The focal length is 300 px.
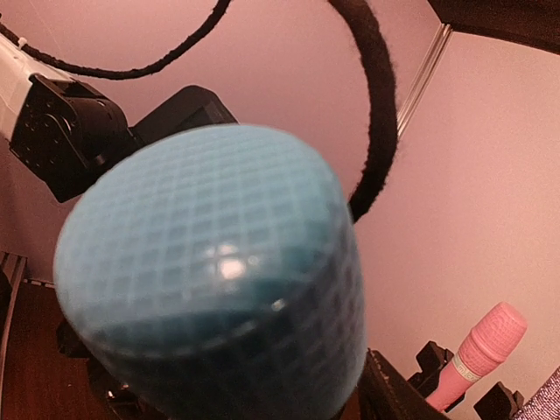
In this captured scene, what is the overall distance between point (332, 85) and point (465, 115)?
33.7 cm

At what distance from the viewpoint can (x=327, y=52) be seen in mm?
551

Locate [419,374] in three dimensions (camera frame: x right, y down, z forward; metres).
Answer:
(0.148, 0.182, 0.268)

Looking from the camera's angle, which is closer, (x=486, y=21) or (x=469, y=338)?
(x=469, y=338)

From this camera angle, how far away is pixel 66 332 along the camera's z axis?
4.32 inches

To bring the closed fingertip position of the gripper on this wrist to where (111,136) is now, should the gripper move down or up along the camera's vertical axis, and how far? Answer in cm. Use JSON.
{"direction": "up", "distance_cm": 10.5}

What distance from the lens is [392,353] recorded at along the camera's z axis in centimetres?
61.2

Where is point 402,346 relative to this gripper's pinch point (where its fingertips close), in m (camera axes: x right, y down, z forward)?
(0.272, 0.266, 0.511)

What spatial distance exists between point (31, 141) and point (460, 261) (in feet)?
2.29

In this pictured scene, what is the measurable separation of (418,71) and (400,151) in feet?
0.77

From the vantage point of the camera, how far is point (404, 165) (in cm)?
71.6

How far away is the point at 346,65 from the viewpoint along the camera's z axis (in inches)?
23.09

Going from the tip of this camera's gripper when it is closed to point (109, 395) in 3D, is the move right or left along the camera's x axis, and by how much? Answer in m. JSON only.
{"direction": "left", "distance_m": 0.091}

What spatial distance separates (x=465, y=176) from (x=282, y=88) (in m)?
0.45

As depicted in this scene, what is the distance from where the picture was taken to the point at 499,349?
0.581 feet

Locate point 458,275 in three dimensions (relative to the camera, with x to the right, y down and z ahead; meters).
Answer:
(0.374, 0.144, 0.550)

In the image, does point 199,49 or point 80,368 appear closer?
point 80,368

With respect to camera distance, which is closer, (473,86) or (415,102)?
(473,86)

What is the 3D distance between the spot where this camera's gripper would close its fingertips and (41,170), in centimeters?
18.0

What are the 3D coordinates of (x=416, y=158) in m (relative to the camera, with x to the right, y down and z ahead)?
(0.335, -0.124, 0.693)

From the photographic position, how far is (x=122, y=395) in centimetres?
11.6

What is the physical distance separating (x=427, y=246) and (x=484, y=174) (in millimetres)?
210

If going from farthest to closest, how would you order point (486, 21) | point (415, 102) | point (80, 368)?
point (486, 21)
point (415, 102)
point (80, 368)

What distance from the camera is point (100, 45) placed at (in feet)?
1.16

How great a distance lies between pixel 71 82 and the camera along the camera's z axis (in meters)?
0.17

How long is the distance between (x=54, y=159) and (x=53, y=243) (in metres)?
0.44

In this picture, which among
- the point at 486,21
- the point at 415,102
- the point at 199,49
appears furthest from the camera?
the point at 486,21
